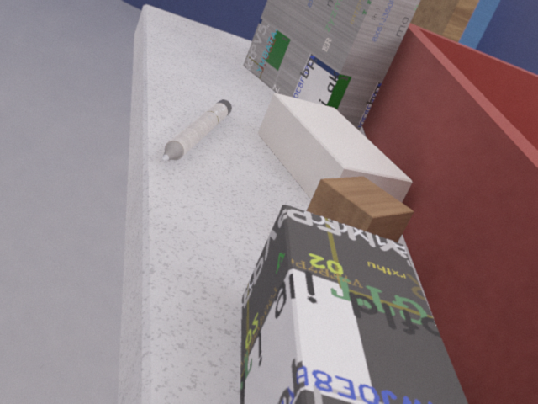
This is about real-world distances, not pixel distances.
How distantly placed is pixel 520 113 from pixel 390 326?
382 mm

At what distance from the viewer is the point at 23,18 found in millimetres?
2784

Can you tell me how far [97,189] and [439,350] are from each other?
167.7cm

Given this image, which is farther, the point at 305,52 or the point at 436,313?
the point at 305,52

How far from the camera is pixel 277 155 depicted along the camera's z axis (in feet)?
1.245

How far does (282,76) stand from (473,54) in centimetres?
13.8

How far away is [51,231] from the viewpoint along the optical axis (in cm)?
154.3

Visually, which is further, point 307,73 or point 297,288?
point 307,73

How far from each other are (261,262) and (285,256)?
0.032m

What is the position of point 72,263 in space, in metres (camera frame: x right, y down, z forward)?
(-0.408, 0.128, 1.468)

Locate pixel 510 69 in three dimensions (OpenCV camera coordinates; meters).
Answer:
(0.173, -0.095, 0.506)

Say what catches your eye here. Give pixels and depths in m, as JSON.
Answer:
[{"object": "pen", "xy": [196, 130], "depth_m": 0.345}]

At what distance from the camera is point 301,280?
188 millimetres

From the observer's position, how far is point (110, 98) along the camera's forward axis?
2.380 metres

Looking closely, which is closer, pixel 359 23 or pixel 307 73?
pixel 359 23

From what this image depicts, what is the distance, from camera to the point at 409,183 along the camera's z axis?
13.65 inches

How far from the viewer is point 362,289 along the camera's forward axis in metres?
0.196

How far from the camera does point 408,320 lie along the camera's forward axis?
191 millimetres
